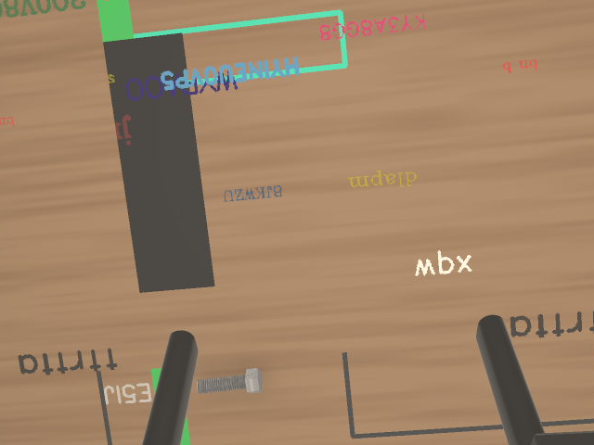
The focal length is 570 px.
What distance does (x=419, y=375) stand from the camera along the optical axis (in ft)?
0.786

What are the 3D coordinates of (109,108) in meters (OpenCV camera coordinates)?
(-0.076, -0.047, 0.238)

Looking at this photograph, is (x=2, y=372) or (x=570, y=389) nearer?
(x=570, y=389)

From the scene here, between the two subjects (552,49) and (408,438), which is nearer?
(552,49)

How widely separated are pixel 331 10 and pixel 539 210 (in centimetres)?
11.4

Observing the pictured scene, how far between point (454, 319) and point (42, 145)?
185 millimetres

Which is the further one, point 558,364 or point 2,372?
point 2,372

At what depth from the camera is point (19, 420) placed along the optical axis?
0.262 m

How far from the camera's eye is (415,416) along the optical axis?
24.2cm

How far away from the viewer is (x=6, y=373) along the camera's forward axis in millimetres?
259

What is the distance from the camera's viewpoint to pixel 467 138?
224mm

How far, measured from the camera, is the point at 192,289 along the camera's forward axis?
9.64 inches

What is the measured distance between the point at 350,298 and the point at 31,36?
0.168 meters

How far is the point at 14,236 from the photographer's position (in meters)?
0.250

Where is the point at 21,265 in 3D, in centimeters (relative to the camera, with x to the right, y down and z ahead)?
(-11.7, 1.8, 25.1)

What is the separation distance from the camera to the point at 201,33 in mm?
230

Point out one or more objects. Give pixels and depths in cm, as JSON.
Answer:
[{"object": "bolt", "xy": [233, 383], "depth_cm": 24.1}]

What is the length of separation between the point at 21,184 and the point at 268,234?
0.347 feet
